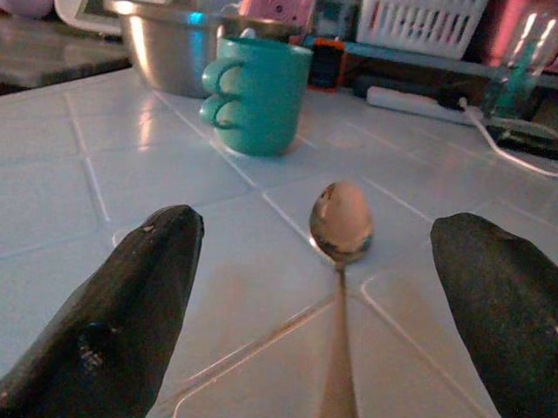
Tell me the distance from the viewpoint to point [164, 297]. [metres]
Around 0.072 m.
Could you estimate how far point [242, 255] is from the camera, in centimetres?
Roughly 18.6 cm from the viewpoint.
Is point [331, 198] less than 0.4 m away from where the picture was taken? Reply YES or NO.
YES
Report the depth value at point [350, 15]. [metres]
Close to 0.661 m.
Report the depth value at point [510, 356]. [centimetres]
Its depth is about 6.9 cm.
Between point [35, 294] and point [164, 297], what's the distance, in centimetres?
Close to 10.8 cm.
